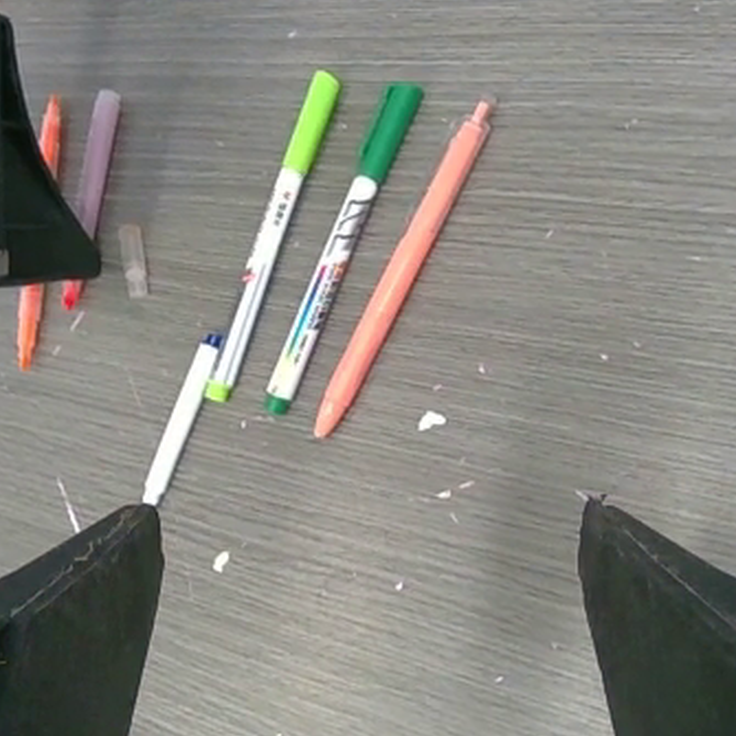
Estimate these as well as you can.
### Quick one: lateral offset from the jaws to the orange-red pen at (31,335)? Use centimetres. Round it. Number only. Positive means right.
-16

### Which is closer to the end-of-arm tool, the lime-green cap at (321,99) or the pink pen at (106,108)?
lime-green cap

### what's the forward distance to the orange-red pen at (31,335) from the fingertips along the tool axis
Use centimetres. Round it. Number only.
21

